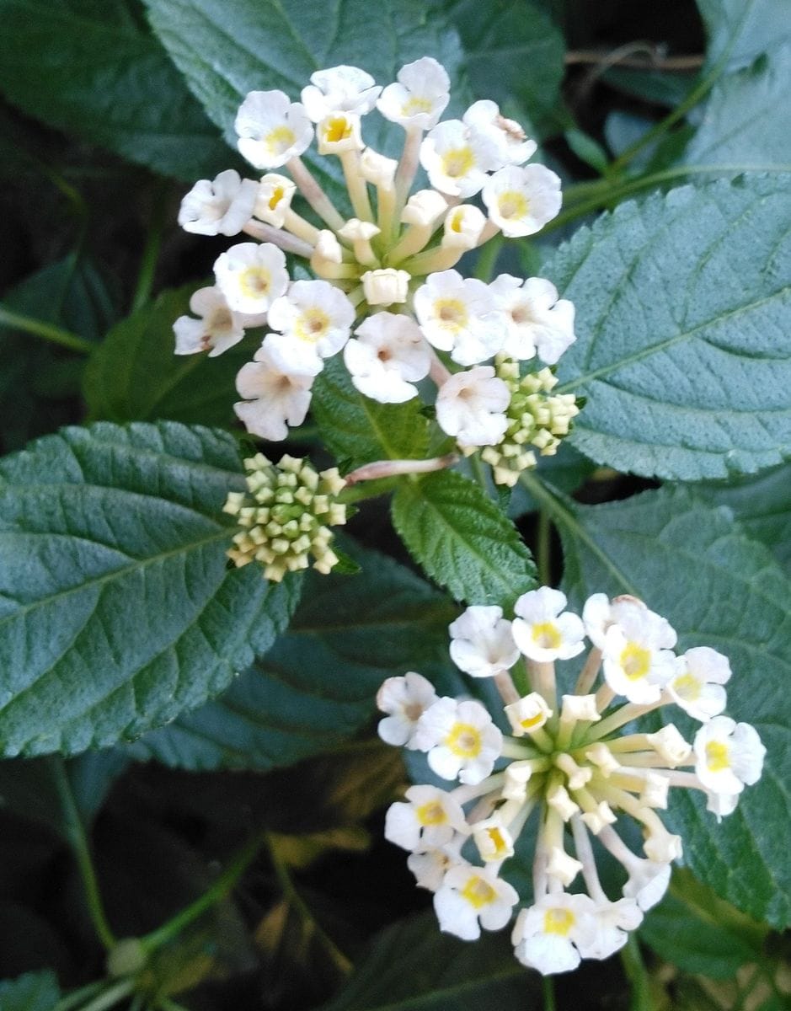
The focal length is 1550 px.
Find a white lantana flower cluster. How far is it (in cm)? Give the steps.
Pixel: (384, 263)
Edge pixels: (236, 123), (567, 430)
Apparent size = √((567 - 236)² + (430 - 123)²) = 451 px
Real size ≈ 3.6 cm
Distance = focal length × real size / apparent size = 1550 × 3.6 / 451 = 12.4 cm
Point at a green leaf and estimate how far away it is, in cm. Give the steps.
Pixel: (315, 672)
Edge pixels: (181, 767), (433, 591)
Apparent size = √((433 - 181)² + (767 - 591)²) = 307 px
Real size ≈ 3.2 cm
Distance = focal length × real size / apparent size = 1550 × 3.2 / 307 = 16.2 cm
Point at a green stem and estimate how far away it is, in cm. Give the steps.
Pixel: (82, 853)
Edge pixels: (54, 757), (109, 949)
Apparent size = √((109 - 54)² + (949 - 757)²) = 200 px
Real size ≈ 2.4 cm
Distance = focal length × real size / apparent size = 1550 × 2.4 / 200 = 18.6 cm
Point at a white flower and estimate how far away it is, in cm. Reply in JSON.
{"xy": [638, 653], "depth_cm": 12.2}
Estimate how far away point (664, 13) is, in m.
0.21
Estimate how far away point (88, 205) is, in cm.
20.1
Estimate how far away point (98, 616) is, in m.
0.13
